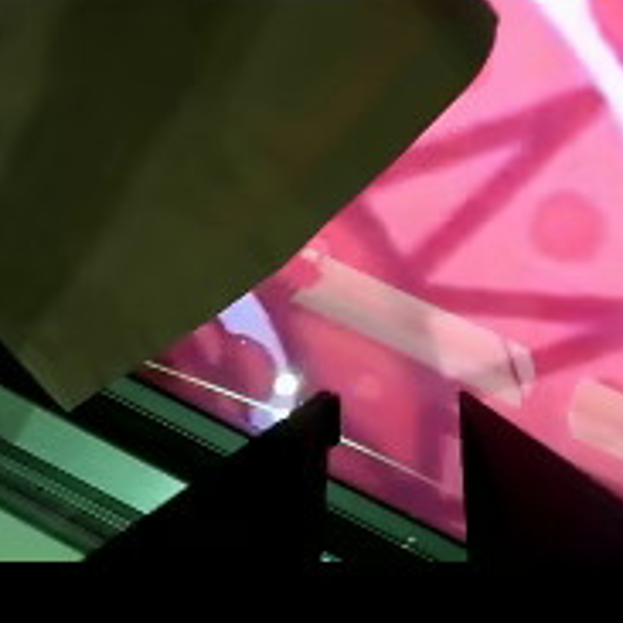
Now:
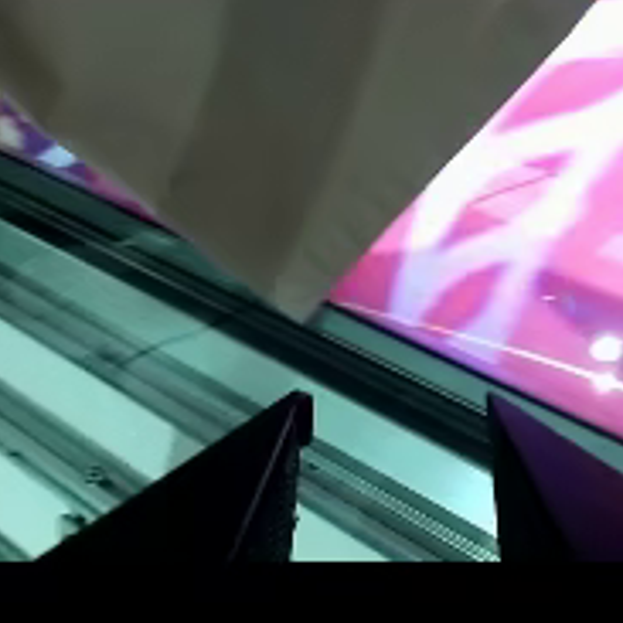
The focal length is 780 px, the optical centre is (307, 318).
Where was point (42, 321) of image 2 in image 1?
out of view
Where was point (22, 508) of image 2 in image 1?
out of view
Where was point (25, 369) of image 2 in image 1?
out of view
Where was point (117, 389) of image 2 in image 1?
out of view
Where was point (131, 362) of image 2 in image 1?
out of view
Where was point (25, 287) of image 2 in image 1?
out of view
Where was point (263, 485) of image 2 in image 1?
on the gripper
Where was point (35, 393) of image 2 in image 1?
out of view
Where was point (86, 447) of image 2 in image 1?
out of view
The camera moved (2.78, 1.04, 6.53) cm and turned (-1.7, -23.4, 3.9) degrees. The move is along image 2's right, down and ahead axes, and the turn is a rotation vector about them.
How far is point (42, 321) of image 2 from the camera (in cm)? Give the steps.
Same point in image 1: out of view, so can't triangulate
Depth ~ 34.7 cm
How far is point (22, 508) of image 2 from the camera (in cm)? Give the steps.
Same point in image 1: out of view, so can't triangulate
Depth ~ 42.0 cm
